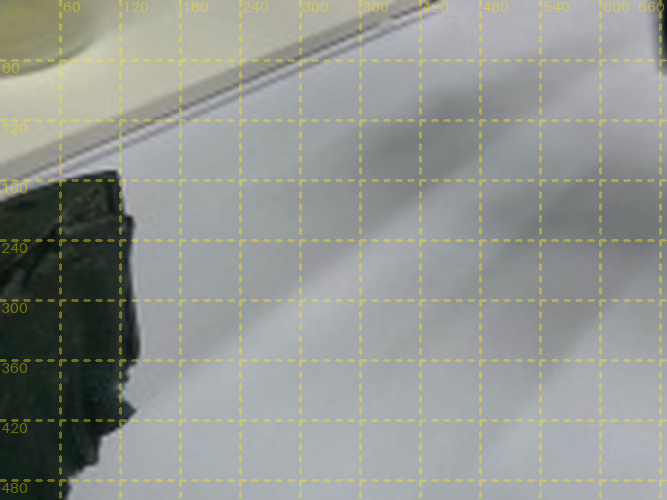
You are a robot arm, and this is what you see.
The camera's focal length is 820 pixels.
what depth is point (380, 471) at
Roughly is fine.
approx. 8 inches
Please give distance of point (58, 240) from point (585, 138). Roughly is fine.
approx. 12 inches
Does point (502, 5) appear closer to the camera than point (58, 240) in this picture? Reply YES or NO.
NO
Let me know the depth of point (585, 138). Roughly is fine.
approx. 14 inches
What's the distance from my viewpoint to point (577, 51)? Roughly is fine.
approx. 16 inches
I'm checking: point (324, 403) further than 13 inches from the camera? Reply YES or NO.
NO
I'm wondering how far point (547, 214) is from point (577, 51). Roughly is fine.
approx. 6 inches
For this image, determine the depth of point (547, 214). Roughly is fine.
approx. 12 inches
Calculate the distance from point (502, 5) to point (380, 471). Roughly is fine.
approx. 12 inches
